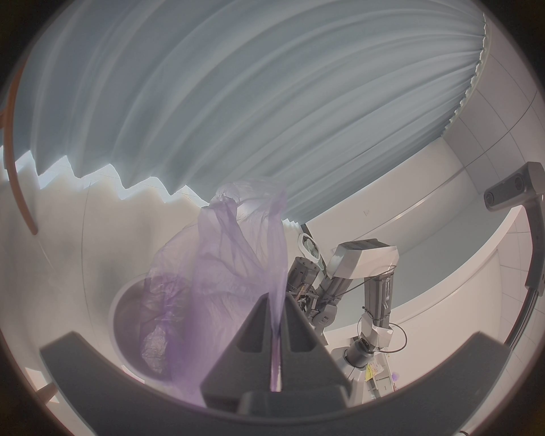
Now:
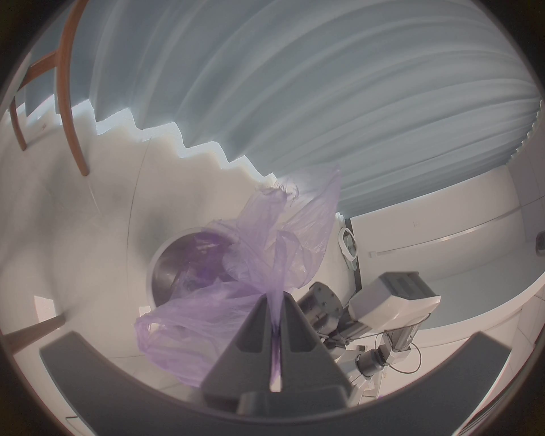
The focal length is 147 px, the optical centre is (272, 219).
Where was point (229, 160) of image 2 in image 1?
[170, 193]
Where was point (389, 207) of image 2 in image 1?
[337, 204]
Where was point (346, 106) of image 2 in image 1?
[273, 122]
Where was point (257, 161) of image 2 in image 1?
[199, 189]
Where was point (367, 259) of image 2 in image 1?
[331, 255]
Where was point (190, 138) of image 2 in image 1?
[128, 178]
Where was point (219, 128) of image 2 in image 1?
[155, 163]
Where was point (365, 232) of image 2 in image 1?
[322, 233]
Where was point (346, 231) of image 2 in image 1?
[304, 236]
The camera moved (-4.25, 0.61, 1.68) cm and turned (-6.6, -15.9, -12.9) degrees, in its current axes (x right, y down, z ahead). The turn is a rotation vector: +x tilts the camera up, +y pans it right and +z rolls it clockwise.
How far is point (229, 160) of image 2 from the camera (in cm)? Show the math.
Same point in image 1: (170, 193)
Lens distortion: too large to triangulate
Depth ≈ 63.5 cm
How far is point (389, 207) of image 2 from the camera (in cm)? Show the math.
Same point in image 1: (337, 204)
Lens distortion: too large to triangulate
Depth ≈ 155.8 cm
